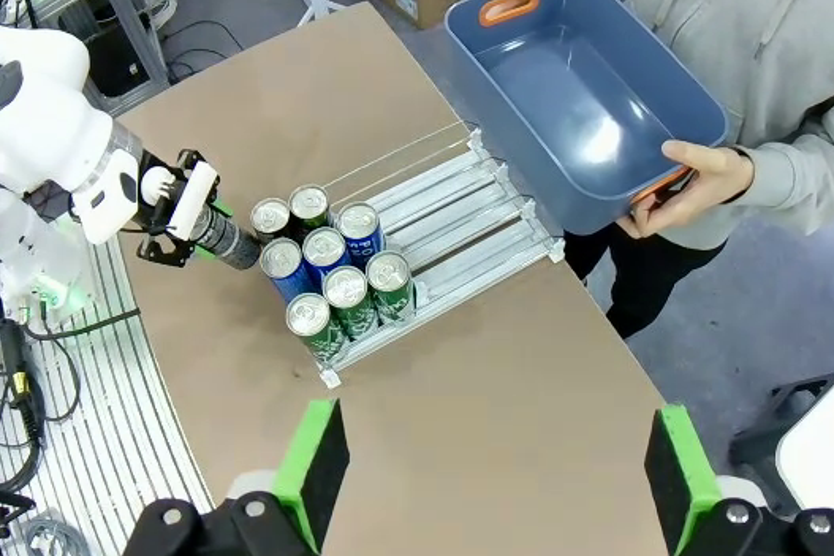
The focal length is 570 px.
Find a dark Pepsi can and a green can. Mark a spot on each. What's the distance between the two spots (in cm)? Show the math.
Dark Pepsi can: pixel (358, 224), depth ≈ 67.5 cm
Green can: pixel (345, 287), depth ≈ 63.8 cm
Difference in the image plane ≈ 7.5 cm
Depth difference = 67.5 - 63.8 = 3.7 cm
Distance = √(difference in the image plane² + depth difference²) = √(7.5² + 3.7²) = 8.4 cm
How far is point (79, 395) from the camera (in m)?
0.816
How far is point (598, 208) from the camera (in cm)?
53.3
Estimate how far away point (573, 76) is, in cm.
67.0
